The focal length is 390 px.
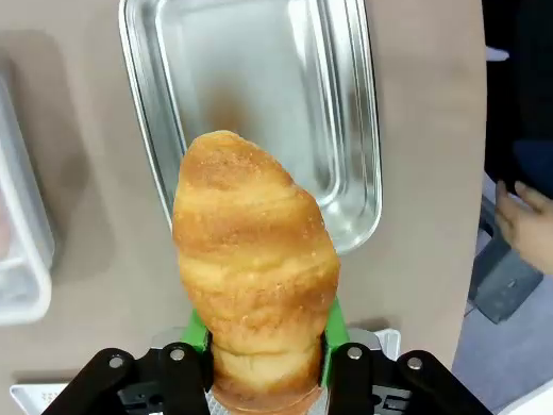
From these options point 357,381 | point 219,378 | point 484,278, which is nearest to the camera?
point 357,381

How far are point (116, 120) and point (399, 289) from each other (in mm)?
273

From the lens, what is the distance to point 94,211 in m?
0.260

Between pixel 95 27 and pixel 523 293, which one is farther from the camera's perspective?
pixel 523 293

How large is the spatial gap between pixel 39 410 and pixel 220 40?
1.375ft

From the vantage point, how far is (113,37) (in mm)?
217

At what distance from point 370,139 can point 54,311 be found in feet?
0.941

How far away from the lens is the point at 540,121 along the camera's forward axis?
332 millimetres

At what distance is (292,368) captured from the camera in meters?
0.111

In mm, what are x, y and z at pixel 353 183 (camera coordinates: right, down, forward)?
(51, -16, 253)

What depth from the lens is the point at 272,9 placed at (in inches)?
8.95

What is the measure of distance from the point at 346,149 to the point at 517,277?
3.502 feet

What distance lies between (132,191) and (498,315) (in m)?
1.205

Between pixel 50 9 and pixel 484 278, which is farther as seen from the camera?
pixel 484 278

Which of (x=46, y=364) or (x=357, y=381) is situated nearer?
(x=357, y=381)

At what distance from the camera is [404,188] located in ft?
0.966

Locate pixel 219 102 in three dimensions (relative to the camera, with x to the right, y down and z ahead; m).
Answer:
(-0.038, -0.069, 0.247)

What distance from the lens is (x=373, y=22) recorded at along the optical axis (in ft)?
0.790

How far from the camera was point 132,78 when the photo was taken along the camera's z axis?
0.178 meters

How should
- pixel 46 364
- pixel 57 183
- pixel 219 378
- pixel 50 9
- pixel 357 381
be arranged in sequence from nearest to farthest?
1. pixel 357 381
2. pixel 219 378
3. pixel 50 9
4. pixel 57 183
5. pixel 46 364

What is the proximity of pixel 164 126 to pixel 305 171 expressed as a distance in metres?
0.105

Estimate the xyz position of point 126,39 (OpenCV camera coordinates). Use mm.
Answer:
(-75, -84, 171)

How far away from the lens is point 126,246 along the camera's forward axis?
27.4 centimetres
